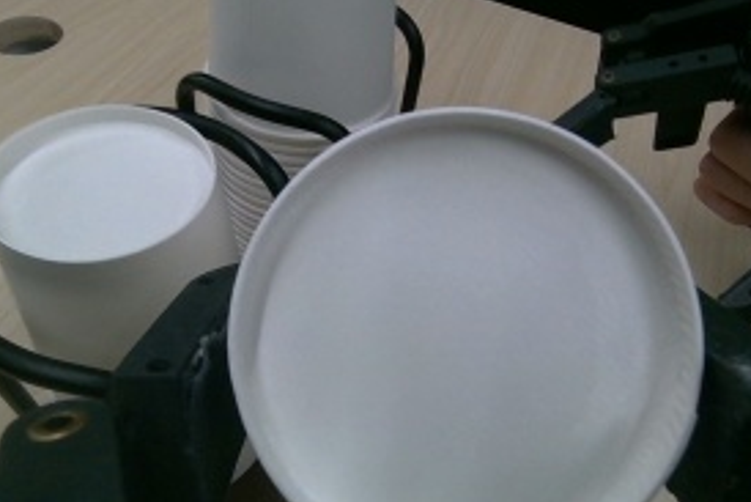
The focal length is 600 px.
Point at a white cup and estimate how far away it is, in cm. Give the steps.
Position in the image: (464, 341)
Endpoints: (228, 345), (703, 345)
Span in pixels = 703 - 228 = 475 px
Real span ~ 5.7 cm
Depth = focal length * real span / span in pixels = 600 * 5.7 / 475 = 7.2 cm
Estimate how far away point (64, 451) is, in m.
0.062
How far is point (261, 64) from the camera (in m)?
0.190
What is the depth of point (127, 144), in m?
0.154
